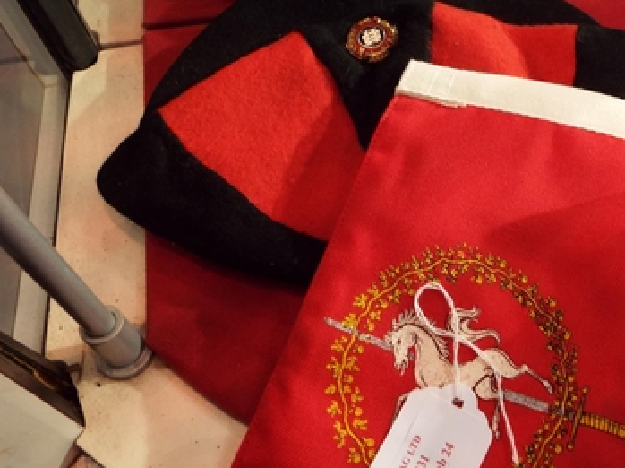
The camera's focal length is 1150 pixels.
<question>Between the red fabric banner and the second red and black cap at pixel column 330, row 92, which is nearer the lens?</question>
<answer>red fabric banner</answer>
